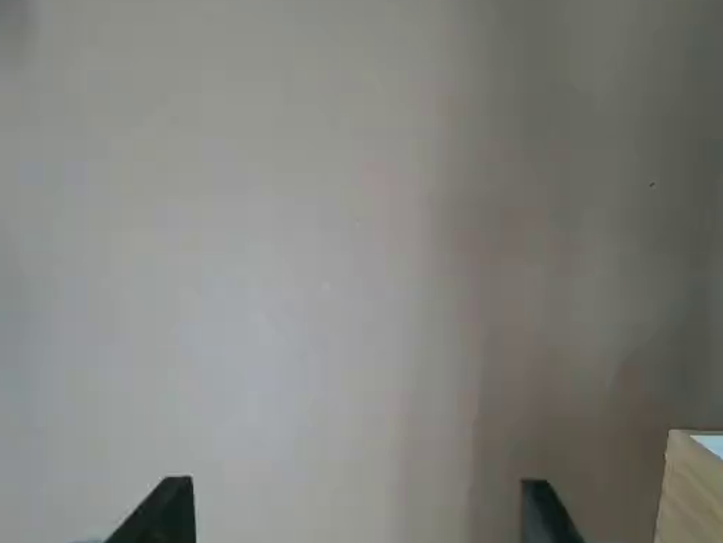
Let me know the depth of pixel (481,366). Answer in millimetres. Roughly is fine. Write numbers in words.
five hundred eighty millimetres
Measure the straight-line distance from pixel (654,480) to pixel (232,30). Answer in millimetres. Roughly is fine. Write numbers in words.
six hundred forty-six millimetres
Compute the norm of the vector from pixel (119,401) to pixel (481,366). Answer in millimetres. Roughly is fine. Write numbers in words.
three hundred eighty-eight millimetres
Compute the norm of the vector from pixel (2,129) to pixel (669,530). Answer in millimetres. Roughly is fine. Write numbers in words.
eight hundred six millimetres
camera to pixel (119,401) distance pls
Answer in millimetres. Roughly is fine. Write numbers in words.
five hundred ninety-seven millimetres
